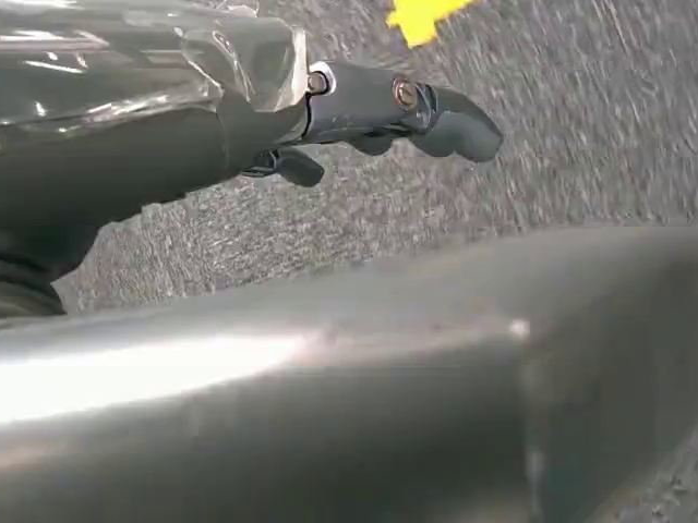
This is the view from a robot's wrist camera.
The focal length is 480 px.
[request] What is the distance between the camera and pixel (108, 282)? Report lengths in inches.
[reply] roughly 28.5 in
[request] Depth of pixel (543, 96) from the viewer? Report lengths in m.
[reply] roughly 0.461 m
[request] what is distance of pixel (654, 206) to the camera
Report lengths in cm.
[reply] roughly 42.0 cm
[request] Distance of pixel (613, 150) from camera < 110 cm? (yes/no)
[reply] yes
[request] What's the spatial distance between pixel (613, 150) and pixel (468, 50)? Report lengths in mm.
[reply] roughly 181 mm
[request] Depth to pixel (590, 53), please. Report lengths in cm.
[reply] roughly 44.2 cm
